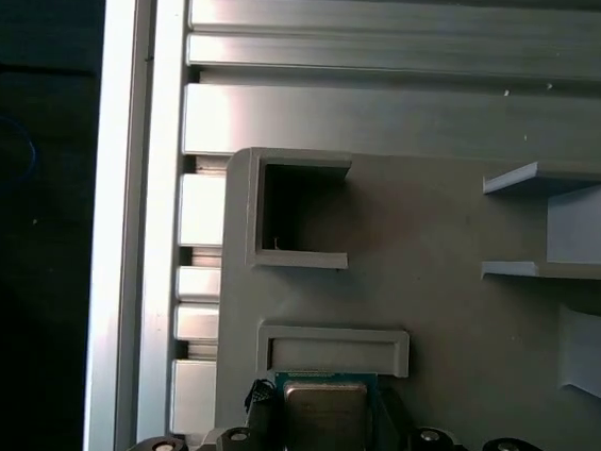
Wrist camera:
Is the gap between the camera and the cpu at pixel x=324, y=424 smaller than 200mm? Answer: Yep
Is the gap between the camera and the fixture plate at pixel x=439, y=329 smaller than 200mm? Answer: Yep
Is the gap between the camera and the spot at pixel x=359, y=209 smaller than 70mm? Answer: Nope
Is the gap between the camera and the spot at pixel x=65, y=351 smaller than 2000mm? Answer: Yep
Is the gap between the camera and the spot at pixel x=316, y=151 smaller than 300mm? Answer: Yep
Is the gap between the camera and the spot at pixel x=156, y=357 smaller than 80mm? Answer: Nope
